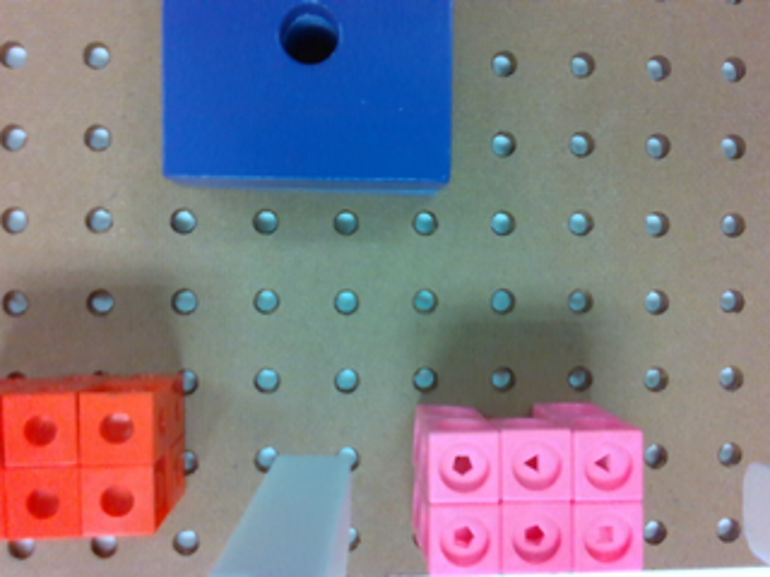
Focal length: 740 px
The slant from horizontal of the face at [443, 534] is 7 degrees.
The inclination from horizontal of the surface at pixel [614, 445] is 17 degrees.
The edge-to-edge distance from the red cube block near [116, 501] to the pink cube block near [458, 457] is 7 cm.
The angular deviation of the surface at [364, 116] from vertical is 89 degrees.
